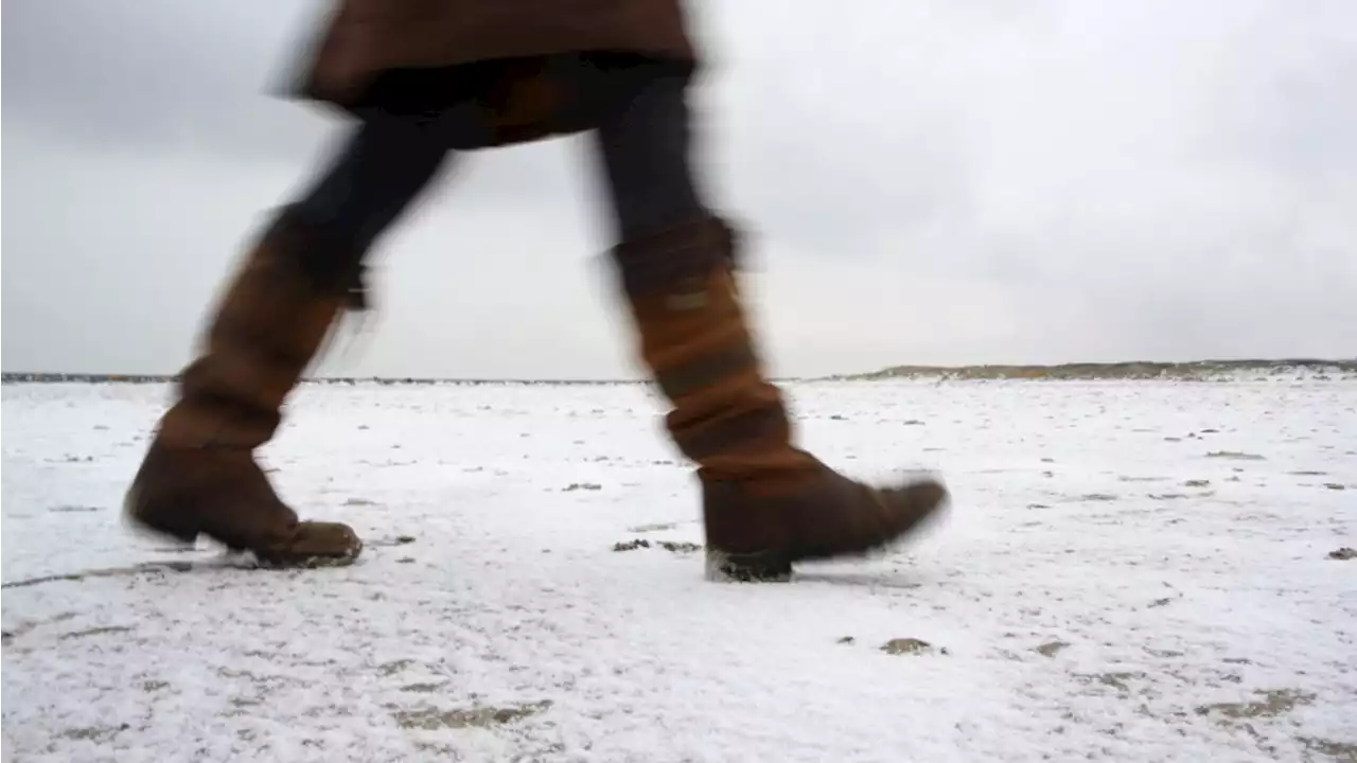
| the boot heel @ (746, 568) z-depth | 1.92 m |
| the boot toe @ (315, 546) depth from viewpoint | 2.01 m |
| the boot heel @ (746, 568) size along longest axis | 0.10 m |
